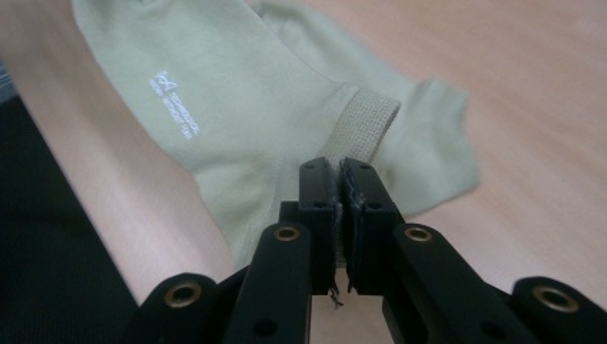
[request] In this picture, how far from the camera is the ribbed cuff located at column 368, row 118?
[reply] Somewhere near 11.2 centimeters.
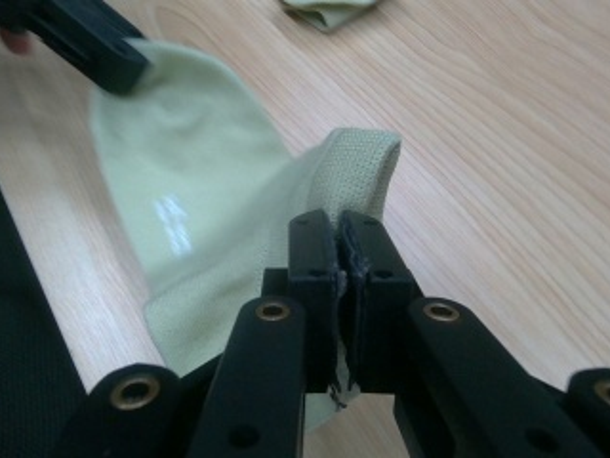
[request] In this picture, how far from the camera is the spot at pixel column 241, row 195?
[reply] Somewhere near 17.5 centimeters.
